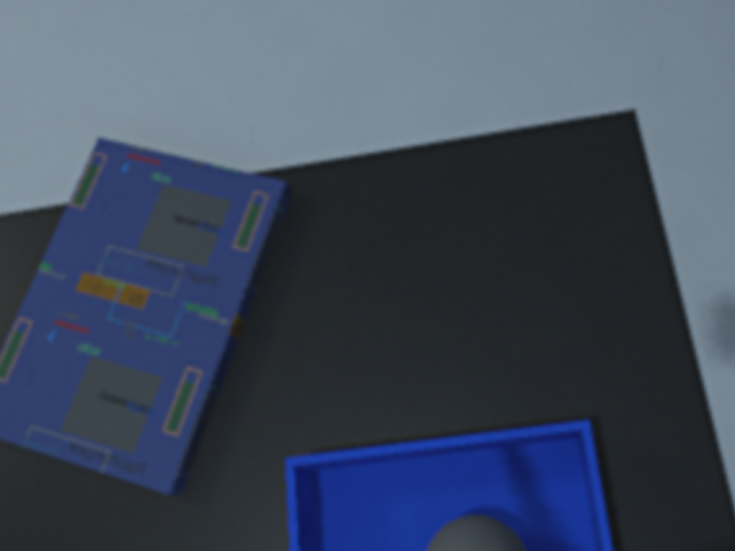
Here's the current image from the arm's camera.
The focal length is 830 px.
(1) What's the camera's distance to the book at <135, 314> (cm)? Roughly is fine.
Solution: 52 cm
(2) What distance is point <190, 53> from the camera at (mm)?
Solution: 598 mm
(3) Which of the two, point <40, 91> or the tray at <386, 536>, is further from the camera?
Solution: point <40, 91>
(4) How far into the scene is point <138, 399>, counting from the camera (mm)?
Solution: 507 mm
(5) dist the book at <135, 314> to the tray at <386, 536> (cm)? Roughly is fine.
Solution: 20 cm
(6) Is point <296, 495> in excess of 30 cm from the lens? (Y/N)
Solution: Y
